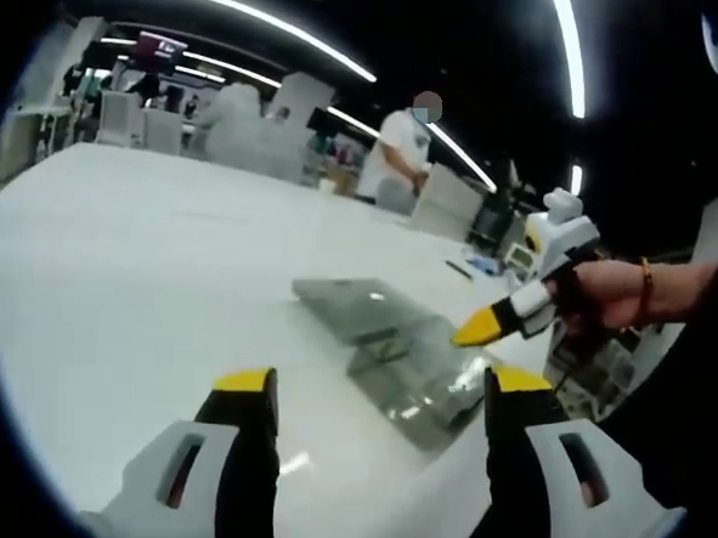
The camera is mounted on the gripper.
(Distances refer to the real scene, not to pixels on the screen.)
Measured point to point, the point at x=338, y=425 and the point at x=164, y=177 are 0.70 meters apart.
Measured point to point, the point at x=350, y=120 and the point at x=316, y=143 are 1.34 meters apart.
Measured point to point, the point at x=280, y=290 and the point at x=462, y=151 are 5.06 meters apart.
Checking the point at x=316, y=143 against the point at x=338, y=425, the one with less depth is the point at x=338, y=425.
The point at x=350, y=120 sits 4.62 meters from the camera.
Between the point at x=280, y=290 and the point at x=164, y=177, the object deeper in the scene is the point at x=164, y=177.
